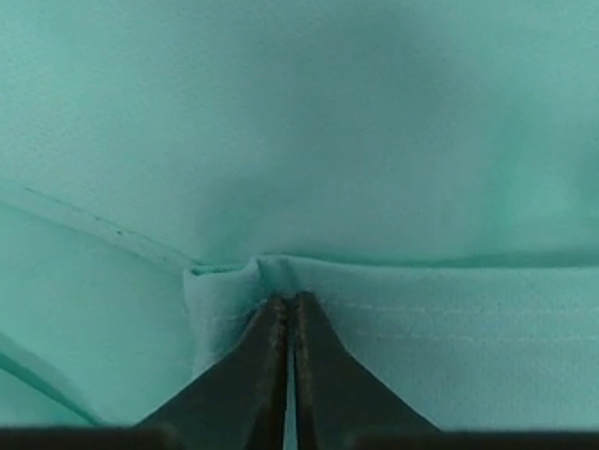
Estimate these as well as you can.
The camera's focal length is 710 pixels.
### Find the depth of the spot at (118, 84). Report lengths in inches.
Around 5.6 inches

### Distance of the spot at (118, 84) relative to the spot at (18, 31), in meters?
Around 0.024 meters

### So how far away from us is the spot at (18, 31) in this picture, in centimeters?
Around 14.4 centimeters

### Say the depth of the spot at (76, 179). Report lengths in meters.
Around 0.148 meters

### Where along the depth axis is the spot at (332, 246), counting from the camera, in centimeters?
Around 14.2 centimeters

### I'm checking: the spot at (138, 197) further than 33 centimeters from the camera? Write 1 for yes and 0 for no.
0

